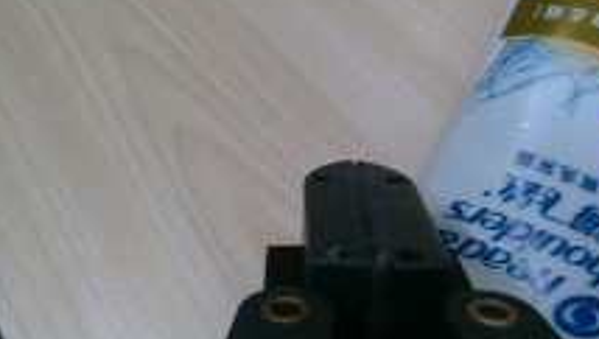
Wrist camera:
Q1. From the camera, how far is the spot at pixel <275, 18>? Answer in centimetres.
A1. 18.7

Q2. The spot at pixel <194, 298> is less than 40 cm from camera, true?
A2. Yes

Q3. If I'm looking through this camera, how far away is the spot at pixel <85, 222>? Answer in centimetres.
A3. 16.7

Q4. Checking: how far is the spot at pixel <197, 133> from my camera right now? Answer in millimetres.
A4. 173

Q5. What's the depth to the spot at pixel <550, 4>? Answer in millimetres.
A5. 131

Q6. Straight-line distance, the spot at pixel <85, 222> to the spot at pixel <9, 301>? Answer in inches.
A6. 1.1

